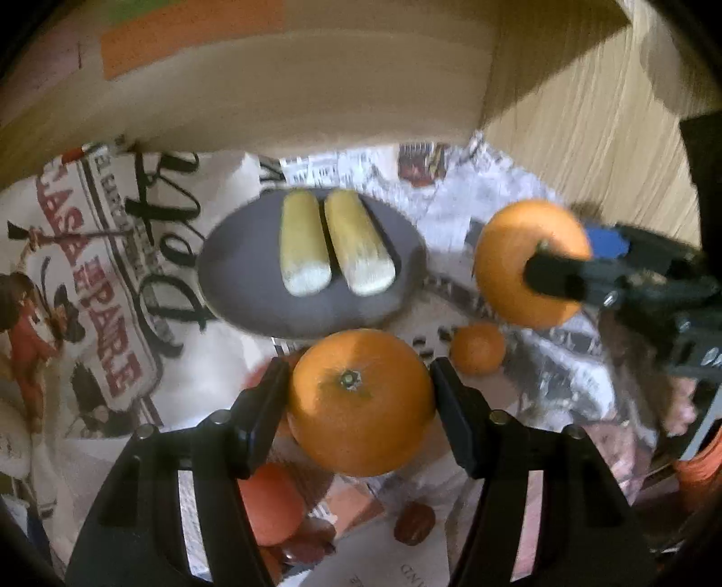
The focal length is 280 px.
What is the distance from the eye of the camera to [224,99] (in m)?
0.222

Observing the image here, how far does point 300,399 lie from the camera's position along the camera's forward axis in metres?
0.096

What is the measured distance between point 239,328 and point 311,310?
2.11 inches

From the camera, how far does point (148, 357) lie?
16.4 centimetres

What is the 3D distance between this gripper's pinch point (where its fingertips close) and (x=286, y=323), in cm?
7.5

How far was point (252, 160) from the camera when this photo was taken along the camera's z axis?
0.266 m

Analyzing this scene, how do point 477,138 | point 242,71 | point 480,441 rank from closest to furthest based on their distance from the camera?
point 480,441, point 242,71, point 477,138

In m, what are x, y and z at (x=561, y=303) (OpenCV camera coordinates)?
(0.090, 0.006, 0.100)

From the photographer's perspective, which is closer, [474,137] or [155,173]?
[155,173]

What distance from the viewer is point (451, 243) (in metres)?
0.268

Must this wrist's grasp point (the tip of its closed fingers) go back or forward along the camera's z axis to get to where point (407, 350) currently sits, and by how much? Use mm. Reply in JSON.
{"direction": "back", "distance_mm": 22}

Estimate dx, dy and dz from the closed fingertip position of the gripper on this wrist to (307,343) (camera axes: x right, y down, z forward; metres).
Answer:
(-0.033, -0.002, 0.035)

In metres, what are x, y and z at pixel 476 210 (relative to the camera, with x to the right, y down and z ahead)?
(0.146, -0.102, 0.320)

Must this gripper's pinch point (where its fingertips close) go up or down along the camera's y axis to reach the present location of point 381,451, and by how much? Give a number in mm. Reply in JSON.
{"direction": "down", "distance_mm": 21}

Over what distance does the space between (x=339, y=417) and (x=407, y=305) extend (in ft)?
0.386

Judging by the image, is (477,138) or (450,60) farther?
(477,138)

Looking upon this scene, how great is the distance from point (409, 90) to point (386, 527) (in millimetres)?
449

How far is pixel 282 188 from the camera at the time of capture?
303mm

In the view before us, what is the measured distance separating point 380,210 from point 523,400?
21.6 centimetres

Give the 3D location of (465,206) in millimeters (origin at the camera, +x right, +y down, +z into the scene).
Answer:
(134, -109, 328)

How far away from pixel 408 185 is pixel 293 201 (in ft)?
0.585

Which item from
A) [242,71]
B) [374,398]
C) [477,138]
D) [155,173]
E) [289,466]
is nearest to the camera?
[374,398]

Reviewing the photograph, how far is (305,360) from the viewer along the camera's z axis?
0.107 m

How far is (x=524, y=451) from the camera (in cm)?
5.7

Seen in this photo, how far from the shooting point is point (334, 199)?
0.806ft

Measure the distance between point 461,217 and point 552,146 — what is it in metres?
0.186

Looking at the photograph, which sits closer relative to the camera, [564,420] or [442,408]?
[442,408]
